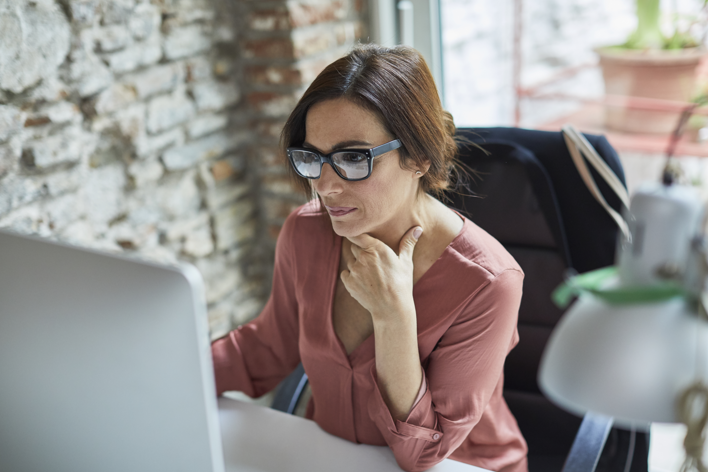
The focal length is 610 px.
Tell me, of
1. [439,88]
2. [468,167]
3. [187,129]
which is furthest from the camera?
[439,88]

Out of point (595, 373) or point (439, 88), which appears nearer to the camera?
point (595, 373)

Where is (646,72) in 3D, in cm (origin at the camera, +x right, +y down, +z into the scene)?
(91, -51, 190)

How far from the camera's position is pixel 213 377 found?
1.07 meters

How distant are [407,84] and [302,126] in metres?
0.22

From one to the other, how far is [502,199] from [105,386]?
91 centimetres

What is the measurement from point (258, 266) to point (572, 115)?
4.05 ft

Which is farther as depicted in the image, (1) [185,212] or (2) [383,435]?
(1) [185,212]

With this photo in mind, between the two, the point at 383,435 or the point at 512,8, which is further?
the point at 512,8

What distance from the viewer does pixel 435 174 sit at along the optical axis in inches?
46.5

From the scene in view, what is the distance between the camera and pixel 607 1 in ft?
6.24

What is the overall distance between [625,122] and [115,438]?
1853 mm

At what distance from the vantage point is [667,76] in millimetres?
1883

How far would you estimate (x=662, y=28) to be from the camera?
184 cm

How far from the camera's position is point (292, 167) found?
48.2 inches

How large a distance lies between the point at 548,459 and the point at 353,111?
3.07 feet

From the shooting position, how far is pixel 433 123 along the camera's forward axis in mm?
1123

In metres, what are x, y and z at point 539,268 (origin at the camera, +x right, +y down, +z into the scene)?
(0.40, 0.07, 1.33)

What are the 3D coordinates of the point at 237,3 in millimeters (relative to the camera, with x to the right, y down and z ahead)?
(-370, -739, 1959)

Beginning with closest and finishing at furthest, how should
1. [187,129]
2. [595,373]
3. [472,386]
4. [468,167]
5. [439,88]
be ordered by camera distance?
[595,373]
[472,386]
[468,167]
[187,129]
[439,88]

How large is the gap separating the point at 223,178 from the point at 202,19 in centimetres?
49

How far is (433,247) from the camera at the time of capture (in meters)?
1.17

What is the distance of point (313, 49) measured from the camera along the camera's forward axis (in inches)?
77.5
